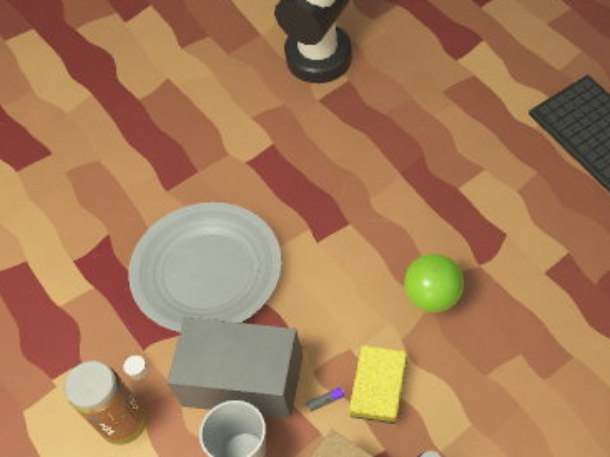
In this image, the depth of the sponge at pixel (378,384) is roughly 1.12 m.
The jar at pixel (105,402) has a depth from the camera of 1.03 m.
The spot at pixel (147,253) has a depth from the camera of 1.28 m.
In this image, the depth of the spot at pixel (301,261) is roughly 1.26 m.
